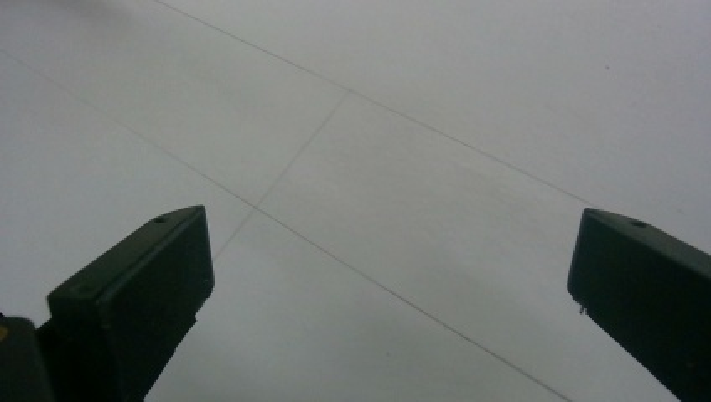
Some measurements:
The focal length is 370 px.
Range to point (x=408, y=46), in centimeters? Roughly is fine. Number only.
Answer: 24
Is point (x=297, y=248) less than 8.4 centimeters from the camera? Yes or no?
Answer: No
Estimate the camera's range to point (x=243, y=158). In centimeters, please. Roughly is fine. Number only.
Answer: 21
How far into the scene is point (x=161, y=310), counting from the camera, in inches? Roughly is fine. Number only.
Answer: 3
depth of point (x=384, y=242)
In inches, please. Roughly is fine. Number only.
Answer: 7
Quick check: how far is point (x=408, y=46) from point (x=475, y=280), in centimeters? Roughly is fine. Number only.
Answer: 16
